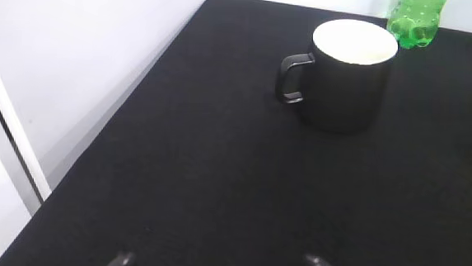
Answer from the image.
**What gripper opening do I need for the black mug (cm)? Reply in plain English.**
Close to 10.0 cm.

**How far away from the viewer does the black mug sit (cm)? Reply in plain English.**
Maybe 37.6 cm.

